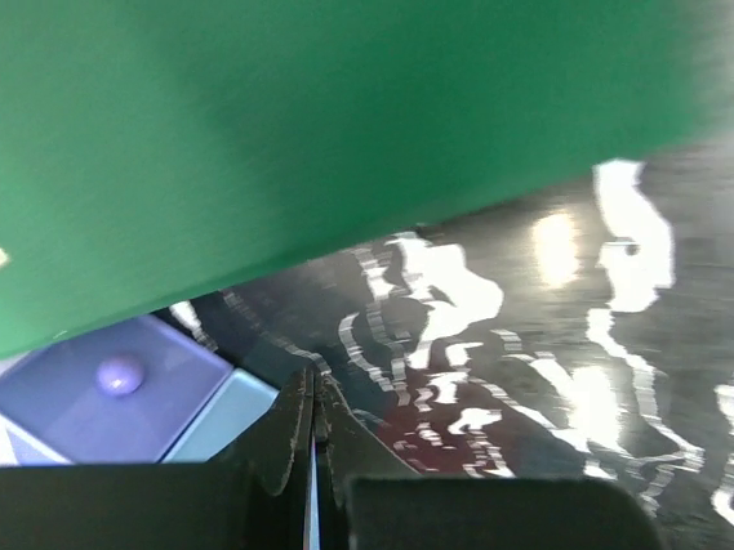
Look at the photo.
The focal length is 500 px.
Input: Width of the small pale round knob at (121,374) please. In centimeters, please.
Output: approximately 1.9 cm
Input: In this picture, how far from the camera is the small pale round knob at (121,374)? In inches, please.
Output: approximately 8.4 in
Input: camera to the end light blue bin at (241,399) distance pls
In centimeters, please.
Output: approximately 23.4 cm
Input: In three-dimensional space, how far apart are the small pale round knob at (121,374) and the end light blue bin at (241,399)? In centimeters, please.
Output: approximately 5.4 cm
